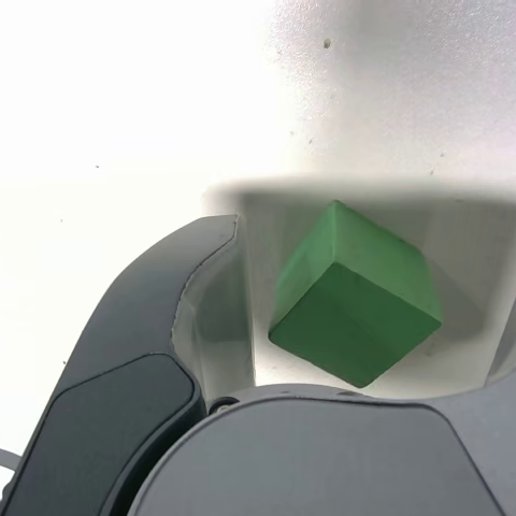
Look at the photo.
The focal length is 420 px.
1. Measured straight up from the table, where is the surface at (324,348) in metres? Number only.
0.040
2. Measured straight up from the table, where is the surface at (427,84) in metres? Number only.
0.000
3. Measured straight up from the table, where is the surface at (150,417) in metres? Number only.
0.105
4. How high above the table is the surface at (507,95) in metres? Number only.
0.000
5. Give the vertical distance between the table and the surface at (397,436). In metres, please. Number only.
0.107
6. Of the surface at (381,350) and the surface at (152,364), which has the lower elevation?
surface at (381,350)
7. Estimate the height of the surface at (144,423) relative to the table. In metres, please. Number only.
0.106
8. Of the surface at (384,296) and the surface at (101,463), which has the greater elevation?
surface at (101,463)
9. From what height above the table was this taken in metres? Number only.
0.141
